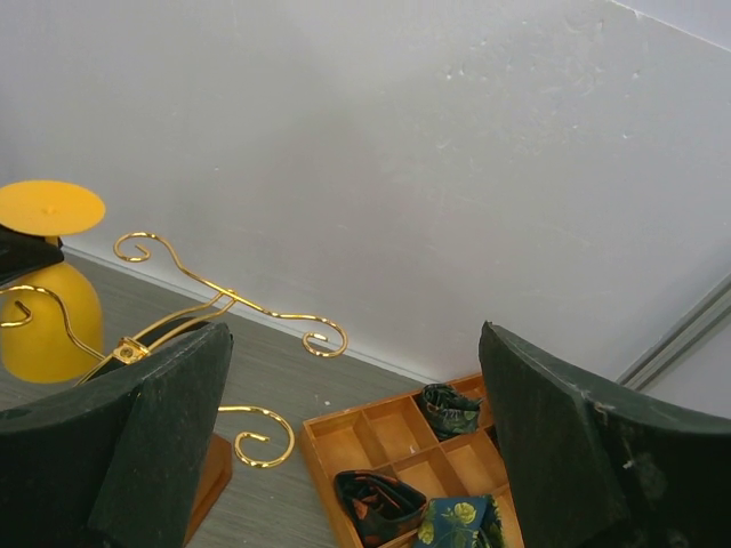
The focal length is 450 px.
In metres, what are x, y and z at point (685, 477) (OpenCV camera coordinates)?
(0.041, 0.025, 0.055)

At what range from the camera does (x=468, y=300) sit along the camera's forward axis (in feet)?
2.254

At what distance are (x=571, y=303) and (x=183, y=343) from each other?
0.643 meters

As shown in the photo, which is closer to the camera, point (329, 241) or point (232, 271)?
point (329, 241)

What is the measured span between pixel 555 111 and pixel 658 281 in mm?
284

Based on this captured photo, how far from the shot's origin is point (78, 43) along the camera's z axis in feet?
1.868

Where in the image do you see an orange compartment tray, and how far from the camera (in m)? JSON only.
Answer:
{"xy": [388, 434], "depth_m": 0.658}

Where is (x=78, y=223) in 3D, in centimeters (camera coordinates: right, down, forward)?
(-21.6, -4.3, 34.1)

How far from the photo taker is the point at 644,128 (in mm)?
503

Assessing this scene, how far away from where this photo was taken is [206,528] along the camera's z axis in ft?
1.636

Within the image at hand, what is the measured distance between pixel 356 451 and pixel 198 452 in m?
0.539

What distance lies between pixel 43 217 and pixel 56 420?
33.5 centimetres

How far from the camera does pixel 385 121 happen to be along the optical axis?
0.556 metres

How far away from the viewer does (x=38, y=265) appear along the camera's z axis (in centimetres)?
35.2

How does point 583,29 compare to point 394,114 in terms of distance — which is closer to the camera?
point 583,29

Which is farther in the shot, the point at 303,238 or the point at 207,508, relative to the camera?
the point at 303,238

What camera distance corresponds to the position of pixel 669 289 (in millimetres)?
610

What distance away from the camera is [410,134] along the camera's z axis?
0.559 m
